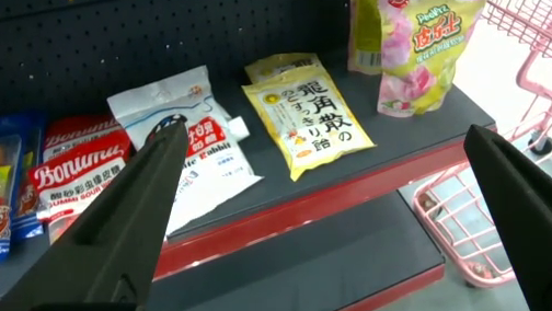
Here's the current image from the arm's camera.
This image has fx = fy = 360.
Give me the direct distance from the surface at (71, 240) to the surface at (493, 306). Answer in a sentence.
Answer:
The direct distance between the surface at (71, 240) and the surface at (493, 306) works out to 39 inches.
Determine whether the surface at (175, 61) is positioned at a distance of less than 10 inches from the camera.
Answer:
no
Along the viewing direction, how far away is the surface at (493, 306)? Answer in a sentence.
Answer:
From the viewpoint of this photo, the surface at (493, 306) is 32 inches away.
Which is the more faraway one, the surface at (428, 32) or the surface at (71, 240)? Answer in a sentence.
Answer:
Of the two, the surface at (428, 32) and the surface at (71, 240), the farther is the surface at (428, 32).
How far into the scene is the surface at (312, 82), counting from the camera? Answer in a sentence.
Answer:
The surface at (312, 82) has a depth from the camera of 23 inches.
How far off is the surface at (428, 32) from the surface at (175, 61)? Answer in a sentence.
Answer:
A straight line from the surface at (175, 61) to the surface at (428, 32) would be 15 inches long.
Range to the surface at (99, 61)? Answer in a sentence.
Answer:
The estimated depth of the surface at (99, 61) from the camera is 22 inches.
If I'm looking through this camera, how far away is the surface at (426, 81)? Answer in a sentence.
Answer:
Measured from the camera, the surface at (426, 81) is 20 inches away.
